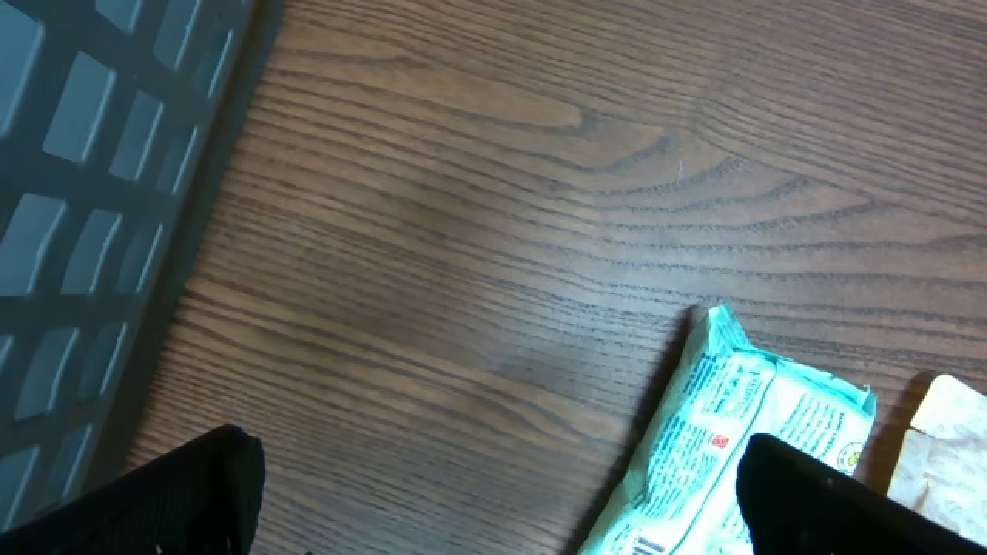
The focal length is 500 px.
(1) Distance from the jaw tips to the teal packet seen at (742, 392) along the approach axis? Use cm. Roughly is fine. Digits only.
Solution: 8
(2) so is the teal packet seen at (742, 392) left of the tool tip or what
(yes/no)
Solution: No.
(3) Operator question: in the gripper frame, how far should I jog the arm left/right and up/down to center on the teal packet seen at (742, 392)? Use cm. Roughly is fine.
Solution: right by 9 and down by 5
